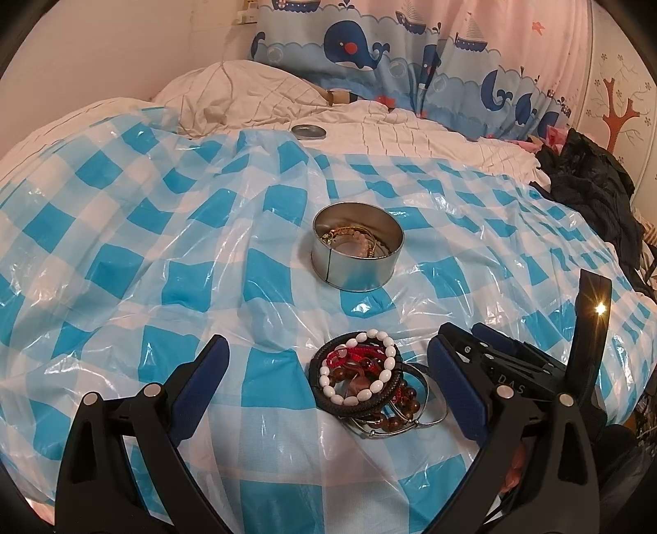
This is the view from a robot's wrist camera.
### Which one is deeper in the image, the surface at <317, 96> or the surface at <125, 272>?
the surface at <317, 96>

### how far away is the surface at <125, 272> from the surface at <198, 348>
129 millimetres

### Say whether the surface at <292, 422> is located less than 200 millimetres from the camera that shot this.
yes

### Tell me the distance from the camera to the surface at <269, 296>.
223 millimetres

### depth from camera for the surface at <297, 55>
756 millimetres

